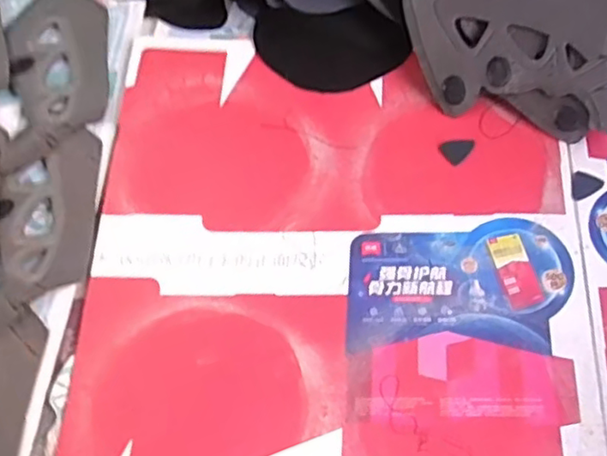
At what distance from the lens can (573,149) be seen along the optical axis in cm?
53.7

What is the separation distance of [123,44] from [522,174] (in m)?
0.404

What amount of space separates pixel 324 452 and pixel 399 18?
38.3 cm

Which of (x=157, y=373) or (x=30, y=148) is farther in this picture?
(x=30, y=148)

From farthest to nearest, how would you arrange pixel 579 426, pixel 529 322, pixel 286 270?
pixel 286 270, pixel 529 322, pixel 579 426

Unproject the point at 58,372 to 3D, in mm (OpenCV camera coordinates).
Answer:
(-181, 110, 494)

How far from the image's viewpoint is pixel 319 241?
519mm

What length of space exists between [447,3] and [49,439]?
0.479m

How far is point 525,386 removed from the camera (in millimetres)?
432

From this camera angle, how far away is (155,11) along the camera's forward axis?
678 millimetres

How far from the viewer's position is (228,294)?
0.505 m

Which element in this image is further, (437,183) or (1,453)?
(437,183)

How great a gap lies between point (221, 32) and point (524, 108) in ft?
0.988

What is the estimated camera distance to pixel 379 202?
1.739ft

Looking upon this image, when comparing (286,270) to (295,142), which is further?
(295,142)

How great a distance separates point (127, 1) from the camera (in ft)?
2.287

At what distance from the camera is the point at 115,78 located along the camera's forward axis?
643 millimetres

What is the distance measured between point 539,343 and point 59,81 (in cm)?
49.7

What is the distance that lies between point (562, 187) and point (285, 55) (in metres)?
0.292

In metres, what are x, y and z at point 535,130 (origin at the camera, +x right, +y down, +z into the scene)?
(0.204, -0.085, 0.542)

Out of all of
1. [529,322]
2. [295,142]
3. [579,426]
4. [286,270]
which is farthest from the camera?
[295,142]

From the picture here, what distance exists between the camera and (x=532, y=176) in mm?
528

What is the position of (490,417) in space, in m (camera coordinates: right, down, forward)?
(0.133, 0.135, 0.425)
